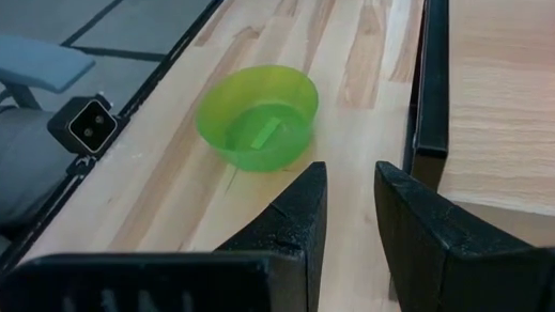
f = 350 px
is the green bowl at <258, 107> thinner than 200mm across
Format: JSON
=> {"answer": true}
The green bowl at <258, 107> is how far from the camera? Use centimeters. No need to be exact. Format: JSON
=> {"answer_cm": 40}
